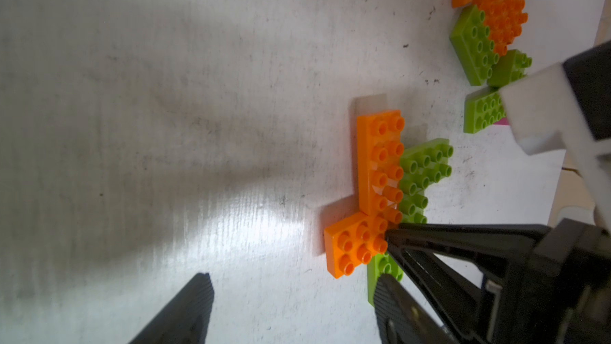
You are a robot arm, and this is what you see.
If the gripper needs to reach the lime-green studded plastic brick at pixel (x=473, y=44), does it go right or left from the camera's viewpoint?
Right

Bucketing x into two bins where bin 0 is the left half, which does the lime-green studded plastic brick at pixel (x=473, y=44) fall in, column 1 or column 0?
Column 1

